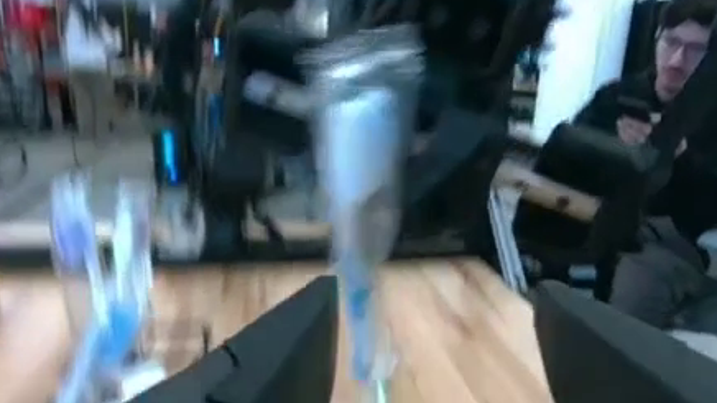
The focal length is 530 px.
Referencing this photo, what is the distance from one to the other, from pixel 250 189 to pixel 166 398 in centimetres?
65.4

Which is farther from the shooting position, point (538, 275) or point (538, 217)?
point (538, 275)

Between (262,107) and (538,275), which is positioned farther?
(538,275)

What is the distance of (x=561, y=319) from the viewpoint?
8.9 cm

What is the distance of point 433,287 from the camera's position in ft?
2.243

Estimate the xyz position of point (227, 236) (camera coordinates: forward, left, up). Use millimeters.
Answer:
(736, 177, -47)

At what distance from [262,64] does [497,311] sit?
1.512ft

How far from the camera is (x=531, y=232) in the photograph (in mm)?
249

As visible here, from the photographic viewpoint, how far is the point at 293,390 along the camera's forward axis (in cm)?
7.5

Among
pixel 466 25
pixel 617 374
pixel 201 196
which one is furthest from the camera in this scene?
pixel 201 196

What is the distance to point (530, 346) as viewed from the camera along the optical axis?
536 millimetres

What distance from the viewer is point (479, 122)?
22.1cm

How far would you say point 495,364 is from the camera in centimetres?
50.0

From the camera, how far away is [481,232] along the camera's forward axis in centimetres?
75.8

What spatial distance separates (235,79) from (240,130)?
0.024 m

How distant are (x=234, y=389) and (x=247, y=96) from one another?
20.9 centimetres

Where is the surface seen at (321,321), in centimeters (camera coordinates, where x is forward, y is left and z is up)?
(8.9, 0.6, -2.0)
